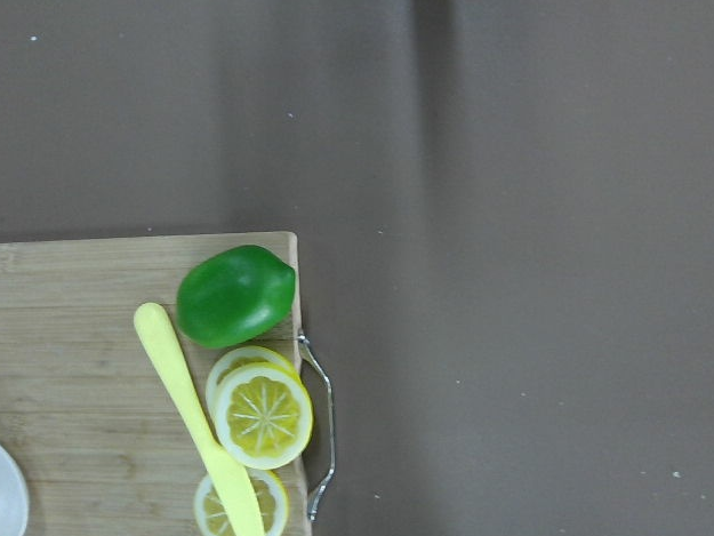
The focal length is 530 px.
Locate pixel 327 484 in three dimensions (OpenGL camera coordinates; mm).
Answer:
(-19, -136, -331)

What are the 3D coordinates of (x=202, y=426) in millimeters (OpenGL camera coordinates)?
(-92, -95, -314)

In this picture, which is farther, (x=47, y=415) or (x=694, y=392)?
(x=47, y=415)

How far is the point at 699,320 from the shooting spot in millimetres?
304

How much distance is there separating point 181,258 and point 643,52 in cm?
29.6

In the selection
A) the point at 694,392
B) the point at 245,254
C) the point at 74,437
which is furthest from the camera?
the point at 74,437

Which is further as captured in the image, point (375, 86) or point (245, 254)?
point (375, 86)

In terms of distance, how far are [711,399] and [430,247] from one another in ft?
0.61

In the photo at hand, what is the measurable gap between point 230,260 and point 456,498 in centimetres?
20.0

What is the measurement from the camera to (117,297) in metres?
0.33

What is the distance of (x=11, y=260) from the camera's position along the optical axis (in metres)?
0.33

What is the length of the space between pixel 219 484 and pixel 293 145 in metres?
0.21

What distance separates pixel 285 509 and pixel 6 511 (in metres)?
0.18

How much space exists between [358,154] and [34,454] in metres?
0.28

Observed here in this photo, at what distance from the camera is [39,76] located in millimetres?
342

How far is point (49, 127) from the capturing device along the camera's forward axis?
34.3 centimetres

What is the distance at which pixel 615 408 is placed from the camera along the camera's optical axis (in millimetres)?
312

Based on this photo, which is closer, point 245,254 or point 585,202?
point 245,254

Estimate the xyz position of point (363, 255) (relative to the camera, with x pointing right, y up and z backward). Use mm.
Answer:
(4, 8, -323)

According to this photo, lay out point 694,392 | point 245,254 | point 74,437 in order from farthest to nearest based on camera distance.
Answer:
1. point 74,437
2. point 694,392
3. point 245,254

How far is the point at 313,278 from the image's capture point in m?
0.33

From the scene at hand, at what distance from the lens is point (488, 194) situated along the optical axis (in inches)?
12.36

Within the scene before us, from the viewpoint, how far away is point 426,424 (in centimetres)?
32.4
